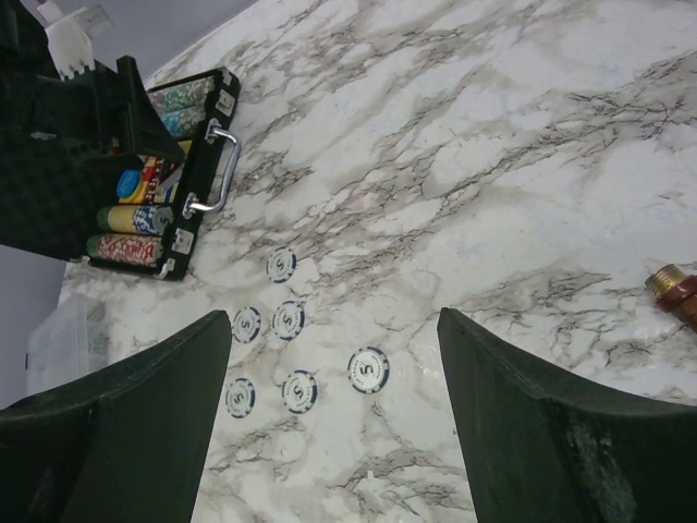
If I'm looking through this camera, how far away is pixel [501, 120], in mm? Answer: 370
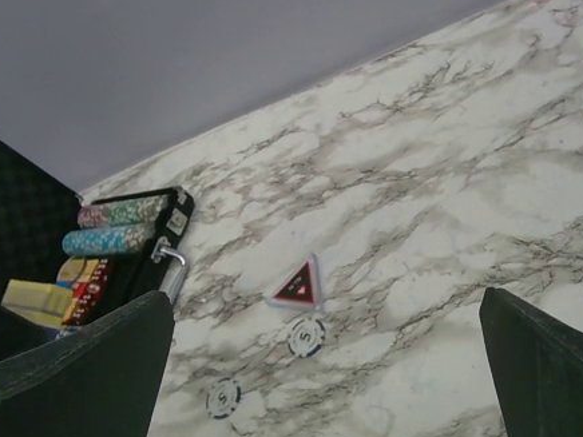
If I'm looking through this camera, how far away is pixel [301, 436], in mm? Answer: 448
